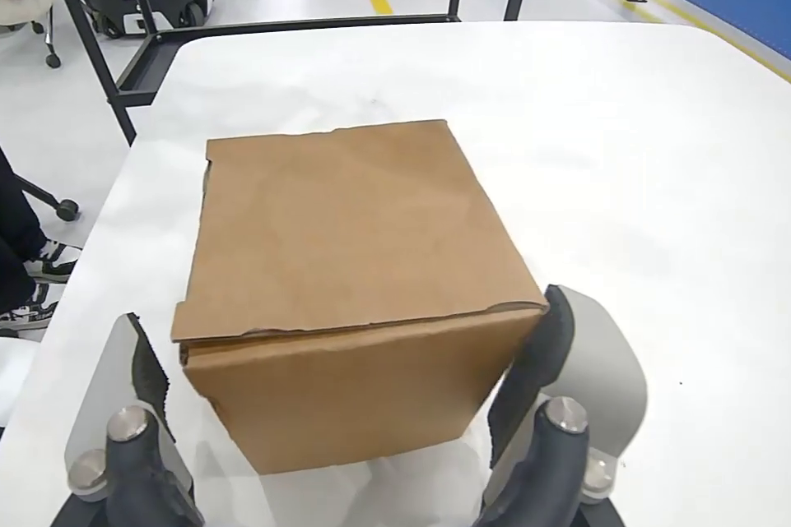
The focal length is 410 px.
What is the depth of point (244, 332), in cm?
8.0
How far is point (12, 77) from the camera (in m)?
1.781
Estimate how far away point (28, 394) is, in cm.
16.4
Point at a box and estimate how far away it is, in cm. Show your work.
Position in the image: (341, 238)
Edges: (175, 312), (533, 280)
Apparent size = √((533 - 175)² + (312 - 280)²) = 359 px
Actual size ≈ 7.6 cm
Depth = focal length · actual size / apparent size = 410 · 7.6 / 359 = 8.7 cm
